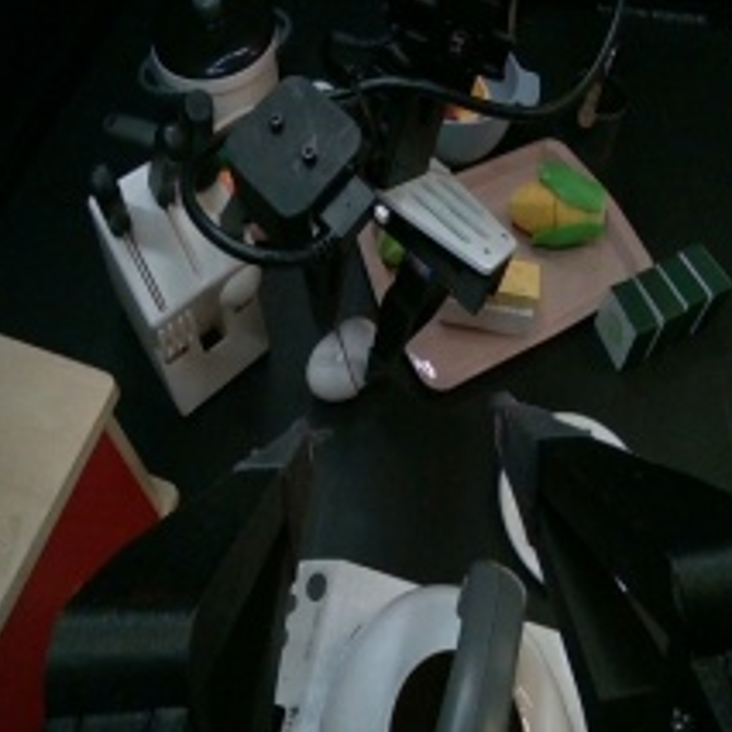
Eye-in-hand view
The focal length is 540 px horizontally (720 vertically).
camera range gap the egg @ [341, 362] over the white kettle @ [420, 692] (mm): 168
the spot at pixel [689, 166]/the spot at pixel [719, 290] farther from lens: spot at pixel [689, 166]
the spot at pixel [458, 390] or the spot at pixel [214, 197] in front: spot at pixel [214, 197]
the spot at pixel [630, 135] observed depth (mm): 537
